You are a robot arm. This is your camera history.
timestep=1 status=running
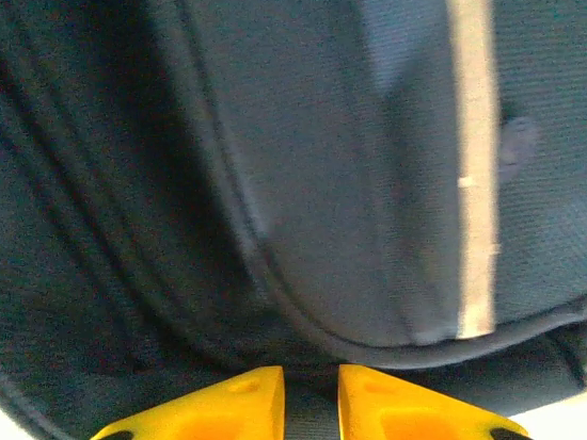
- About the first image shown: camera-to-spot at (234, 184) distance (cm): 7.7
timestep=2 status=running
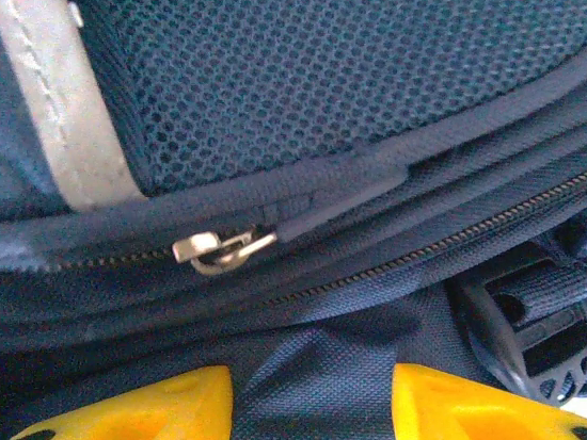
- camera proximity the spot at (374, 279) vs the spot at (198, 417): spot at (198, 417)
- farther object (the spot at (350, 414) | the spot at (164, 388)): spot at (350, 414)
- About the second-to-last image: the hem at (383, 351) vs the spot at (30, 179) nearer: spot at (30, 179)
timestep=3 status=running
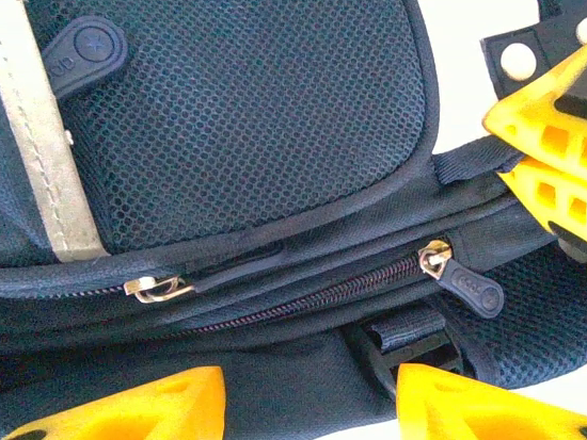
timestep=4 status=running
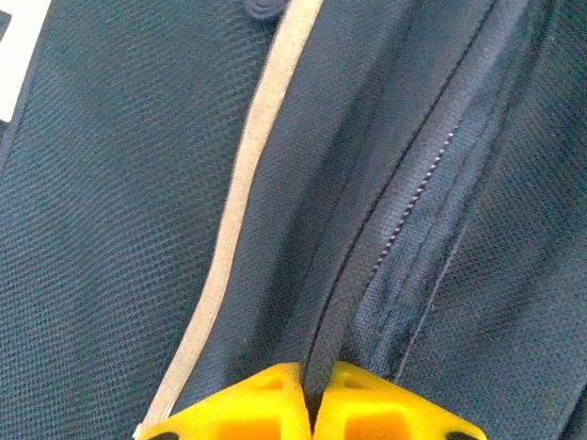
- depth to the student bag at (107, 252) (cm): 12.3
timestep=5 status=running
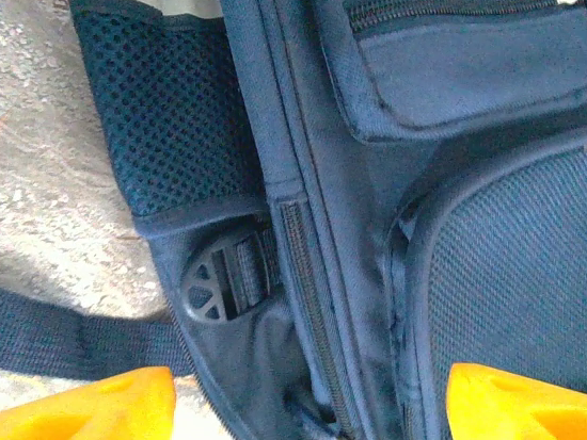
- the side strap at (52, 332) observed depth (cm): 14.5
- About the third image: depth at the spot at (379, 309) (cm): 13.8
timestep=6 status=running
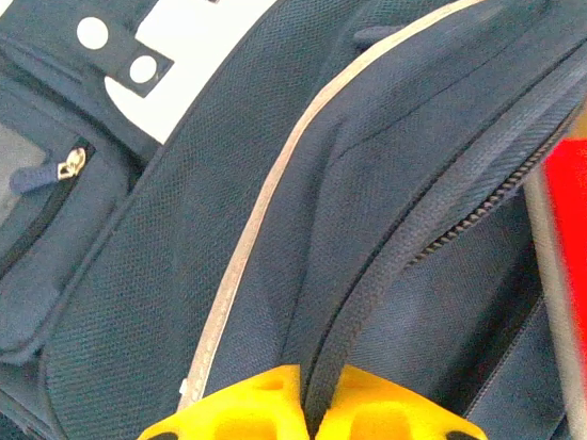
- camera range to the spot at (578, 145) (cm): 12.8
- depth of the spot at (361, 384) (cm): 7.7
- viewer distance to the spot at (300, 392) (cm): 7.4
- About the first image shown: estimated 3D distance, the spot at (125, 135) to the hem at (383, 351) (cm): 7.3
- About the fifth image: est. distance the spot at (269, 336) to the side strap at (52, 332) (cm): 7.7
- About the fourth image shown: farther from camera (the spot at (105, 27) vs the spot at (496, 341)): spot at (105, 27)
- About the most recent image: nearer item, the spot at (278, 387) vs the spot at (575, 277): spot at (278, 387)
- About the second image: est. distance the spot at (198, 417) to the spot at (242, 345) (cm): 4.0
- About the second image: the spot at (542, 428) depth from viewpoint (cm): 6.1
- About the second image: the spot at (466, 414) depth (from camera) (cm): 6.8
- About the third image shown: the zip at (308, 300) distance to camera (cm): 13.1
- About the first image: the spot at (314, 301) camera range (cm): 8.9
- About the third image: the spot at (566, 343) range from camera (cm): 13.4
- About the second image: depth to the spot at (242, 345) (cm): 10.9
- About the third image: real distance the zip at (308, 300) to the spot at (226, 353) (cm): 3.0
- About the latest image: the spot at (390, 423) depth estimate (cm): 6.9
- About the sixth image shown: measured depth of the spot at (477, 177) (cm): 7.1
